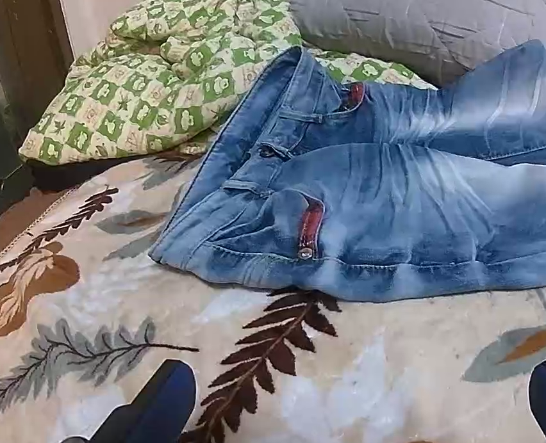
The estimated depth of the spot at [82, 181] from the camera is 0.583 metres.
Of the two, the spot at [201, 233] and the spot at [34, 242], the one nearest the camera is the spot at [201, 233].
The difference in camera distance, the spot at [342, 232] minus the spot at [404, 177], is -0.052 metres.
